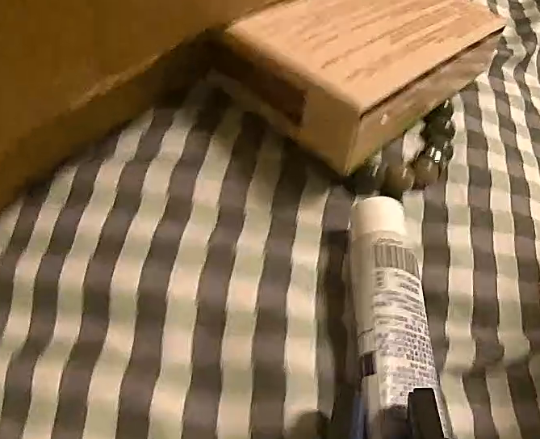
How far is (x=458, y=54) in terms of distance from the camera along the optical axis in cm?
16.4

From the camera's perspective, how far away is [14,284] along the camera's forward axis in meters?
0.149

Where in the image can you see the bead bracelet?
[432, 150]

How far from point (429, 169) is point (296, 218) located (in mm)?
54

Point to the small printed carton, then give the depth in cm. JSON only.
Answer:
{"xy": [357, 60], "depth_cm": 15.2}

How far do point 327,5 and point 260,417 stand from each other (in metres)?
0.144

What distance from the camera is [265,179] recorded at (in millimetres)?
176

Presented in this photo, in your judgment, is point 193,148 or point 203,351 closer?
point 203,351

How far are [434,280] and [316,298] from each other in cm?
4.2

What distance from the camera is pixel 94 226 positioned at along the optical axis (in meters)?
0.161

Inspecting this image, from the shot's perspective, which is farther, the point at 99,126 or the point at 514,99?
the point at 514,99

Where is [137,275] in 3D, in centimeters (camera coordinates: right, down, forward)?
(-4.2, 1.6, 15.2)

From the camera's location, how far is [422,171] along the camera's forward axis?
179 millimetres

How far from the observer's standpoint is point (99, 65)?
0.453 feet

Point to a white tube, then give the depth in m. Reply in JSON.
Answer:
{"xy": [389, 291], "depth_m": 0.139}

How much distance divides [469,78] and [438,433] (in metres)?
0.154

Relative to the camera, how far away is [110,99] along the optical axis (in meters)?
0.161

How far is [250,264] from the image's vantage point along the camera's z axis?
15.8 centimetres

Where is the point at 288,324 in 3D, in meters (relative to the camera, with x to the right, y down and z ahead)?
(0.005, 0.031, 0.147)

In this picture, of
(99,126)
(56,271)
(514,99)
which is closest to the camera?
(56,271)
